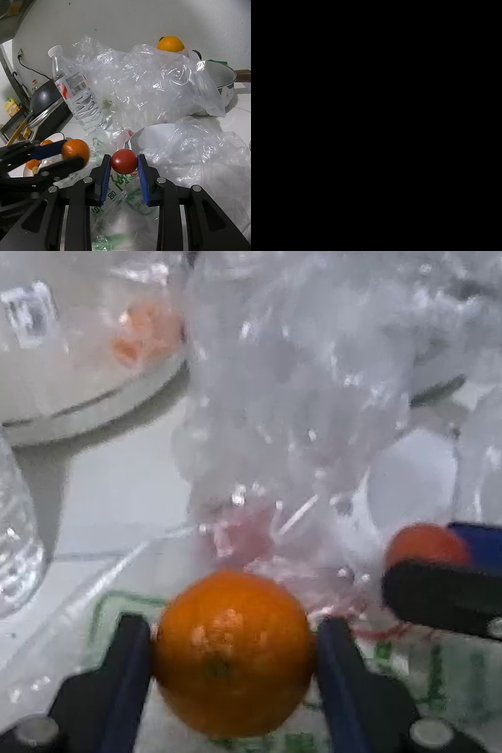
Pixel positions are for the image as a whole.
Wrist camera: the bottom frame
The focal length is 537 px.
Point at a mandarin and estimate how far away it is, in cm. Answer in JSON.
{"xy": [233, 653], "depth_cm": 10.9}
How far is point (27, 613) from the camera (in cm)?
22.5
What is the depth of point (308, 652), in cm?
11.6
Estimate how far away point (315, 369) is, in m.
0.175
